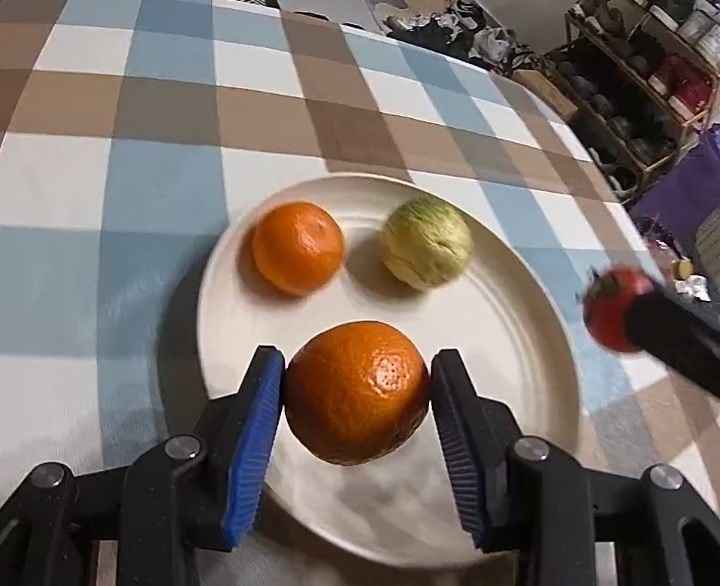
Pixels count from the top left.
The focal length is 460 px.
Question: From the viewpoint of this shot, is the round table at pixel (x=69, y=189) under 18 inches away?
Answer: yep

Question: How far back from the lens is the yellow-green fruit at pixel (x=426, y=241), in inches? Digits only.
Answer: 8.3

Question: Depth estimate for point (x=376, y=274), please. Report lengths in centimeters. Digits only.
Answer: 23.9

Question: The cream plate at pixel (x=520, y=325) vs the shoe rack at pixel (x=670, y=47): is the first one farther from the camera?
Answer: nope

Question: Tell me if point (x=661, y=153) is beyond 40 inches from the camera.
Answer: yep

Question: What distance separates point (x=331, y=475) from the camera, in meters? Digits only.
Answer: 0.175

